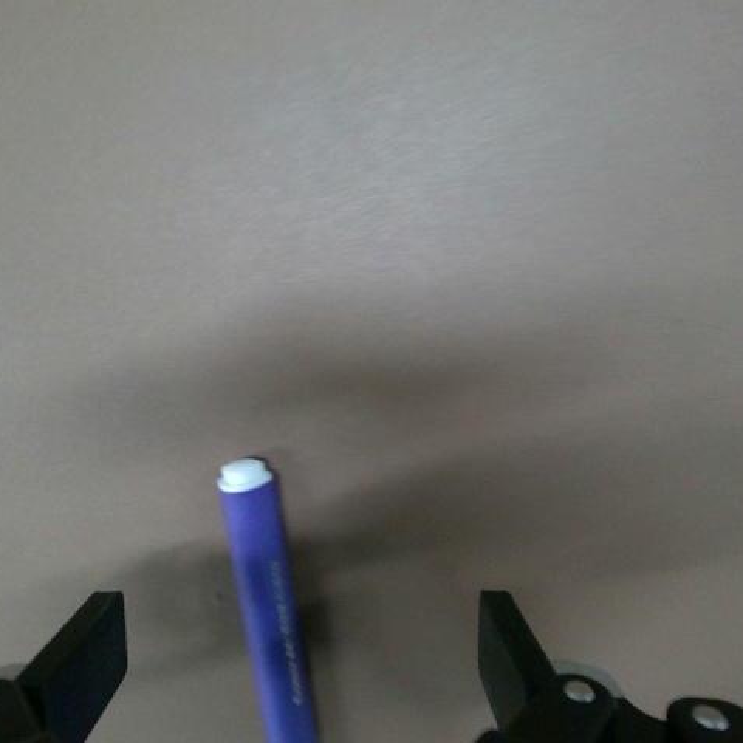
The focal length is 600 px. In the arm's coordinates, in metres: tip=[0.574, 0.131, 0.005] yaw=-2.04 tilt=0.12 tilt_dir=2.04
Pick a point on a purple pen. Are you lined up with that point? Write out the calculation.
Purple pen: pixel (267, 604)
Spot straight below the gripper: (307, 584)
Gap right in the image: about -0.010 m
Gap up in the image: about -0.001 m
Image right, in the arm's axes = (cos(yaw), sin(yaw)) = (cos(-2.04), sin(-2.04)) = (-0.452, -0.892)
Image up, in the arm's axes = (-sin(yaw), cos(yaw)) = (0.892, -0.452)
Move = gap right * image right + gap up * image up = -0.010 * (-0.452, -0.892) + (-0.001) * (0.892, -0.452) = (0.004, 0.009) m
Target = tip + move = (0.574, 0.131) + (0.004, 0.009) = (0.578, 0.140) m
Length of the move = sqrt(0.004^2 + 0.009^2) = 0.010 m
Lined up (within 0.02 m)? 0.010 < 0.02, so yes
